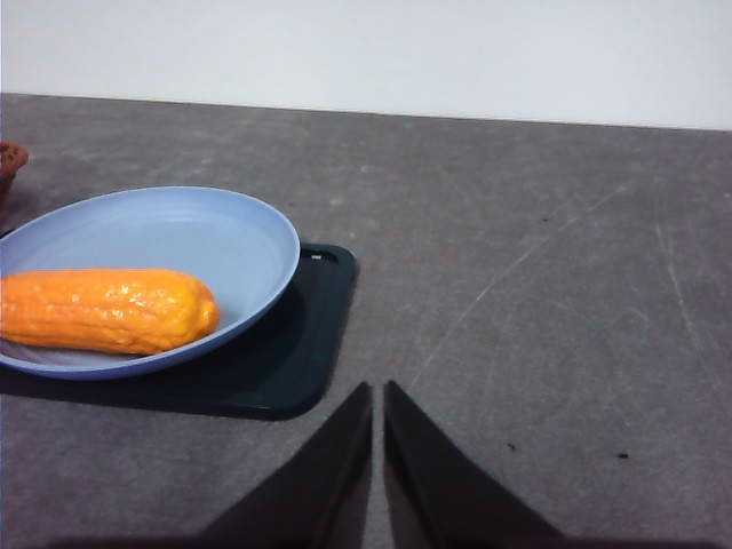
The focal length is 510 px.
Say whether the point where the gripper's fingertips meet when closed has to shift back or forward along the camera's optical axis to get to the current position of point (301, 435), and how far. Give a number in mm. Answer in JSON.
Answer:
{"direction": "forward", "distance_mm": 134}

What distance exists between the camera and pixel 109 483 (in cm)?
23.2

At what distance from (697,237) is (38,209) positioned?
0.57 meters

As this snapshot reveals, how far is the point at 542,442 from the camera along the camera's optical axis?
258mm

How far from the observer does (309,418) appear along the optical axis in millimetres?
267

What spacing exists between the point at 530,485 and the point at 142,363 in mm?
193

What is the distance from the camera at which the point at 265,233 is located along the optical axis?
386mm

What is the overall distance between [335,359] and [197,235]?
0.555 feet

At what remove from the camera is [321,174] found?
53.6 cm

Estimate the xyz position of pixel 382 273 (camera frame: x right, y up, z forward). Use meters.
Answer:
(0.006, -0.001, 0.382)

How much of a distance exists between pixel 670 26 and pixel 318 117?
44.7cm

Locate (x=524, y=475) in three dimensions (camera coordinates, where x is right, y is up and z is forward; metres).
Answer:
(0.070, -0.094, 0.242)

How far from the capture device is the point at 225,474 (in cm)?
23.8

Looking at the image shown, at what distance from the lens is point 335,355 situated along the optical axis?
30.7 cm

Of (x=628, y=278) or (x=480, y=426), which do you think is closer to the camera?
(x=480, y=426)

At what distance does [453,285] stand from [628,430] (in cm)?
14.7

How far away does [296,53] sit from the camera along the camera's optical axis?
68.7 centimetres

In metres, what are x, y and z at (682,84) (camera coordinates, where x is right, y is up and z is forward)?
(0.389, 0.240, 0.656)

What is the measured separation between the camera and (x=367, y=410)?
105 mm

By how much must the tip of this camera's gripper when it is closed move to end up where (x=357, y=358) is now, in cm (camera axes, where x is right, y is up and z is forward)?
(-1.1, -2.1, 18.1)

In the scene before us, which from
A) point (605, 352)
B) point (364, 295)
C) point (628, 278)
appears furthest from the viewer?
point (628, 278)

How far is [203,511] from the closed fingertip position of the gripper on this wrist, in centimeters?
14.4

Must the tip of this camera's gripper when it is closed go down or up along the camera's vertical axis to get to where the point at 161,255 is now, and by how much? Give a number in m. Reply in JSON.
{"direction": "up", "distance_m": 0.042}

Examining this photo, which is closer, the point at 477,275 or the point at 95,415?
the point at 95,415

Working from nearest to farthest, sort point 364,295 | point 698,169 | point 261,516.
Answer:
point 261,516, point 364,295, point 698,169

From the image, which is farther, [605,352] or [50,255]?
[50,255]

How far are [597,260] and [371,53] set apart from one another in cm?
42.8
